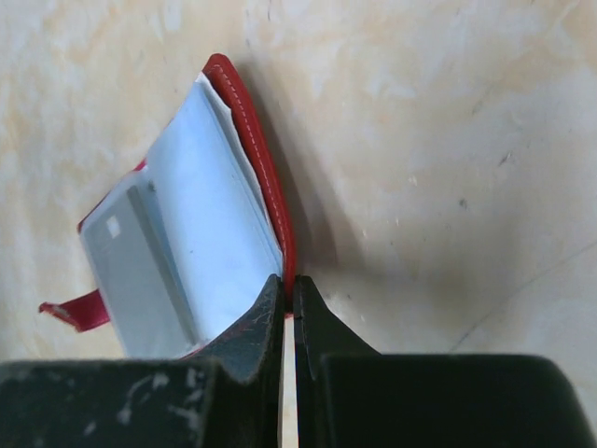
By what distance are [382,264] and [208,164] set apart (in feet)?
0.267

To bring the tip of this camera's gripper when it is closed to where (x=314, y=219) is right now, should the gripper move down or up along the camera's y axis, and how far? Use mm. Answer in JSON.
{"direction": "up", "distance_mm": 23}

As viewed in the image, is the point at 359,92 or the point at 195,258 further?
the point at 195,258

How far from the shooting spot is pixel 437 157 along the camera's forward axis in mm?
129

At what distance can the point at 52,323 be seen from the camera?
0.296 m

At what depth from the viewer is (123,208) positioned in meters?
0.212

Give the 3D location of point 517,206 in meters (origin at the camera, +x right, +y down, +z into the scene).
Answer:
(0.064, -0.005, 0.117)

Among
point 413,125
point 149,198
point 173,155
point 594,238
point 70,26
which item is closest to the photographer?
point 594,238

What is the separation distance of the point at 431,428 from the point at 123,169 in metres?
0.228

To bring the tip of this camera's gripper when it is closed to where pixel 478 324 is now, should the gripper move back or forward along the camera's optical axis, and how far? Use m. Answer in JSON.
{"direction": "back", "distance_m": 0.022}

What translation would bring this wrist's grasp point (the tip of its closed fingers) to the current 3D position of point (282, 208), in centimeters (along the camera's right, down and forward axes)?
(-0.5, -2.7, 0.1)

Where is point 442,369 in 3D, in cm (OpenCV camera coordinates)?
(1.2, 1.2, 3.3)

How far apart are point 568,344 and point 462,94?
80 millimetres

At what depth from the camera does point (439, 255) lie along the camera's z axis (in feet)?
0.431

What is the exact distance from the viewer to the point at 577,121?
0.107 metres

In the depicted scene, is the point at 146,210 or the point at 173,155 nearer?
the point at 173,155

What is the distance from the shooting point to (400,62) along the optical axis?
13.3 cm

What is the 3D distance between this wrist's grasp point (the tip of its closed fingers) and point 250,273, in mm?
22

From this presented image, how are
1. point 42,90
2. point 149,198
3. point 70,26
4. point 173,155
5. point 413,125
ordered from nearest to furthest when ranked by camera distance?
point 413,125 < point 173,155 < point 149,198 < point 70,26 < point 42,90

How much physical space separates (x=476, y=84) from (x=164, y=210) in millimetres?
143

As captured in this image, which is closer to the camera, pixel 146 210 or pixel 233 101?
pixel 233 101

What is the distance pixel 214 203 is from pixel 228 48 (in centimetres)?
6.8

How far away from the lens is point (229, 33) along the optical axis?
173 mm

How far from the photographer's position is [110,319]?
0.237 m

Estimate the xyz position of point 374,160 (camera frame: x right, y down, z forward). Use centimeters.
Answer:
(2.7, -2.2, 14.1)

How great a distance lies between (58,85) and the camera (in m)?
0.257

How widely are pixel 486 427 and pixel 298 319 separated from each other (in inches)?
2.81
